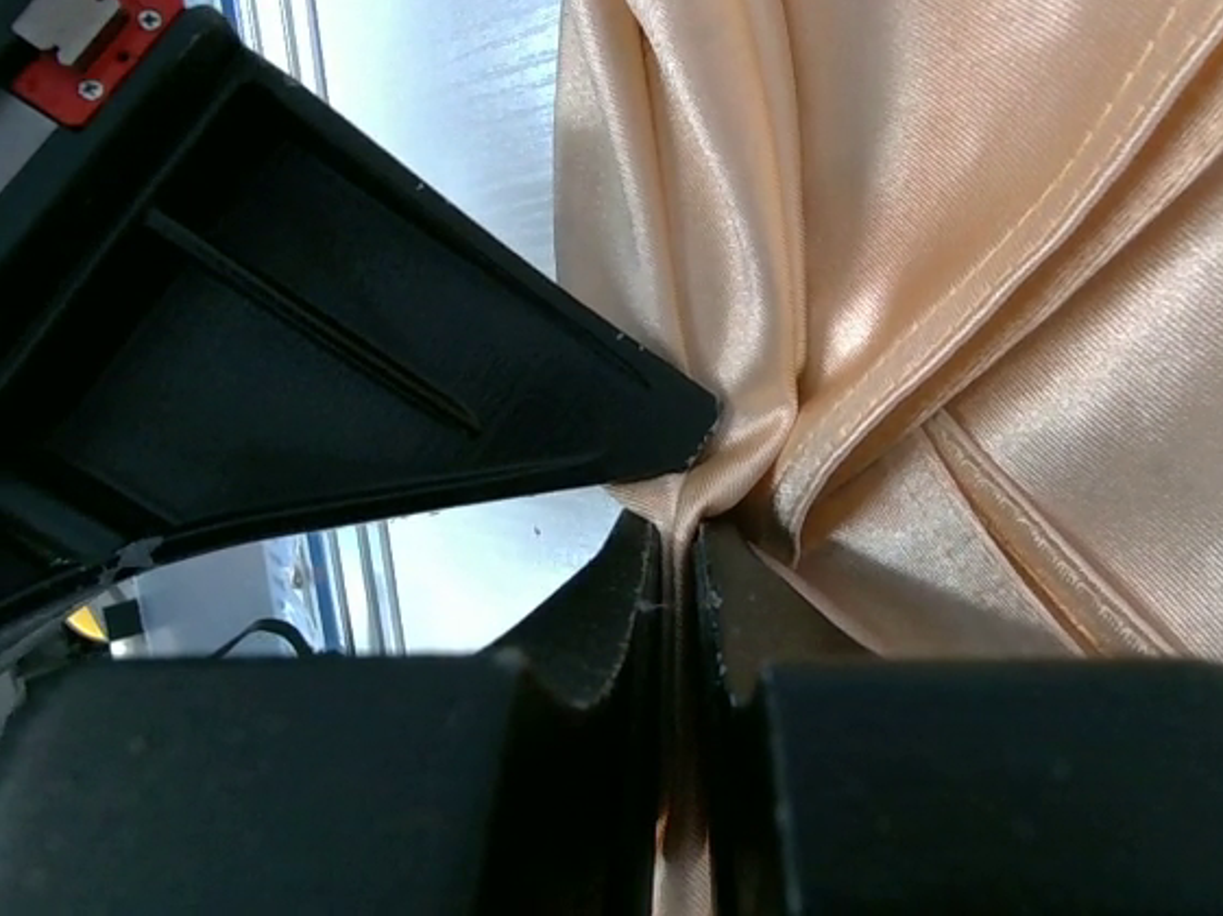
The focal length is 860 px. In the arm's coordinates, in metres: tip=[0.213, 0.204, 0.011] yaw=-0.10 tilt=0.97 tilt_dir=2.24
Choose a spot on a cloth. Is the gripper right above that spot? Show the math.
Cloth: at (986, 173)
Spot straight below the gripper: (702, 504)
Offset right in the picture ≈ 0.051 m
Offset up in the picture ≈ 0.056 m
Picture right, in the arm's axes = (cos(yaw), sin(yaw)) = (cos(-0.10), sin(-0.10)) = (0.995, -0.100)
Picture up, in the arm's axes = (-sin(yaw), cos(yaw)) = (0.100, 0.995)
Move = offset right · picture right + offset up · picture up = 0.051 · (0.995, -0.100) + 0.056 · (0.100, 0.995) = (0.056, 0.051) m
New position = tip + move = (0.213, 0.204) + (0.056, 0.051) = (0.269, 0.255) m
Length of the move = √(0.056² + 0.051²) = 0.076 m
Lined up (within 0.02 m)? 0.076 ≥ 0.02, so no
